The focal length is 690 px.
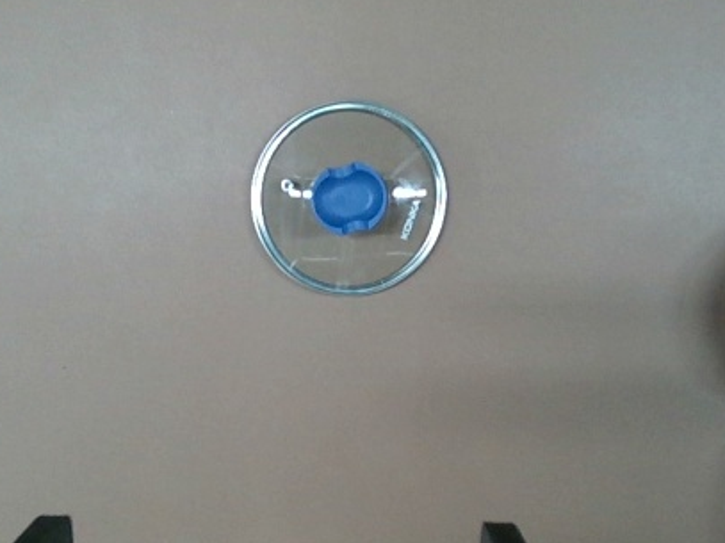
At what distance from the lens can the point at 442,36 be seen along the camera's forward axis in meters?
0.612

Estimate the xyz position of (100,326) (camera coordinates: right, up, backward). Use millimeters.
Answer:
(-244, -51, -627)

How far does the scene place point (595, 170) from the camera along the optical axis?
623 mm

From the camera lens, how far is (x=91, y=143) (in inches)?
24.16

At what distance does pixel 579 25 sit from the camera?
2.011 ft

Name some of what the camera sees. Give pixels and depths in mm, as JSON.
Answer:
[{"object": "lid", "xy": [348, 202], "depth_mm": 571}]

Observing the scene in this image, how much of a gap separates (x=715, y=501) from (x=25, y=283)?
0.671 m

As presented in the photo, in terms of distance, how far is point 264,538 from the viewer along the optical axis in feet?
2.114

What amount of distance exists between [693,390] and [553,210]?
8.25 inches

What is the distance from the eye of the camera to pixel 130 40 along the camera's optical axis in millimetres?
608

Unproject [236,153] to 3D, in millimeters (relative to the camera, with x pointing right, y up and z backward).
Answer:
(-114, 105, -617)

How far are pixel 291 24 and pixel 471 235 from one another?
24.4 centimetres

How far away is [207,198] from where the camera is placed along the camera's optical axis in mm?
620

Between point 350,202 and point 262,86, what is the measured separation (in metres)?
0.138

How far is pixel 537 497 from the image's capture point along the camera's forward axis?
64.4 cm
